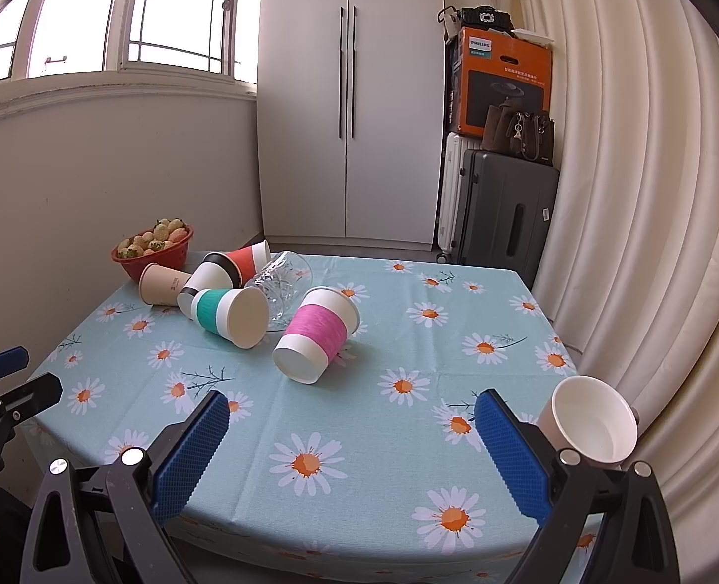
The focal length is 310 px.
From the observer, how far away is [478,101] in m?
1.075

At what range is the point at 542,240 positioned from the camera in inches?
43.39

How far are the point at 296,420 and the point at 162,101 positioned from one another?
113.0cm

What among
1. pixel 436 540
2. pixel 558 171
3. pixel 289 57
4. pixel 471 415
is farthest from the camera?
pixel 289 57

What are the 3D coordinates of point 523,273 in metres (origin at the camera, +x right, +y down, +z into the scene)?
(0.706, -0.090, 1.183)

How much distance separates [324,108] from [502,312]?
1442 millimetres

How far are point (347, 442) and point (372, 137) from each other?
1538 millimetres

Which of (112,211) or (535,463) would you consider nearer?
(535,463)

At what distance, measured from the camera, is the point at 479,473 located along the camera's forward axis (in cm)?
22.0

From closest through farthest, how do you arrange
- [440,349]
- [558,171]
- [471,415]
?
[471,415] < [440,349] < [558,171]

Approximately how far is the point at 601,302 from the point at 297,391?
3.359ft

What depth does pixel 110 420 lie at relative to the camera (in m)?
0.233

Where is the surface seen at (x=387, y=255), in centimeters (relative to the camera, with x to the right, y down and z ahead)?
(15.2, -20.1, 168.0)

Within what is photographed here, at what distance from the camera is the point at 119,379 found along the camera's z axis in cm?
28.8

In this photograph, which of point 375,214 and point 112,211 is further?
point 375,214

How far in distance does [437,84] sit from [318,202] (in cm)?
93.9

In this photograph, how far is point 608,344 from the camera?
0.720 m

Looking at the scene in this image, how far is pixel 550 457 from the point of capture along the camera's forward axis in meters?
0.063

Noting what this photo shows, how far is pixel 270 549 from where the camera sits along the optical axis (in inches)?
7.03

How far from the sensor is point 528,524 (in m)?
0.168

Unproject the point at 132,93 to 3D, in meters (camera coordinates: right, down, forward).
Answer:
(-0.691, -0.636, 0.595)

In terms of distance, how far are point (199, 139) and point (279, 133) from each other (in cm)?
55.2
